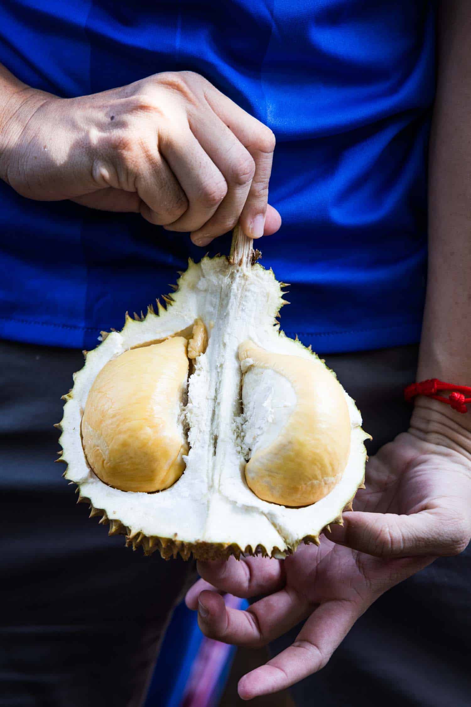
The camera is separated from the durian husk by 310 mm.
In camera coordinates, the yellow durian flesh at pixel (301, 432) has a depth of 317 mm.
Measured from the camera, the spot at (38, 538) is 447 mm away.
The spot at (263, 486) appears at a camera distance of 327 mm.
